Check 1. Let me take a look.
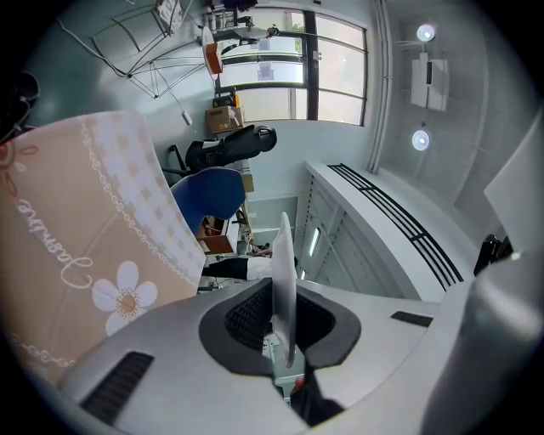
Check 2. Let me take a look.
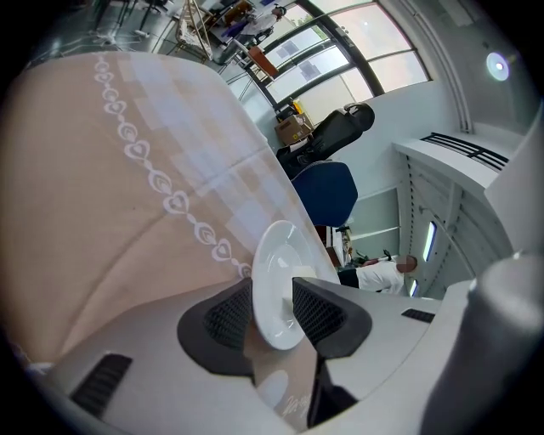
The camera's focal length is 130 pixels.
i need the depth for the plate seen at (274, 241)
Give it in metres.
Approx. 0.14 m.
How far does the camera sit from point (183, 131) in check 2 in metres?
Approx. 0.09 m.
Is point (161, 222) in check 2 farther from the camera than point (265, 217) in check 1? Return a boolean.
False
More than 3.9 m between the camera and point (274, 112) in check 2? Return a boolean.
False
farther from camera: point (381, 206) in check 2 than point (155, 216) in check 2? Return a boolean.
True
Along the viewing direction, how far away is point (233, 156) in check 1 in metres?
Approx. 0.94 m.
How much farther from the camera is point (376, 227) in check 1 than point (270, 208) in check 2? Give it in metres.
1.24 m.
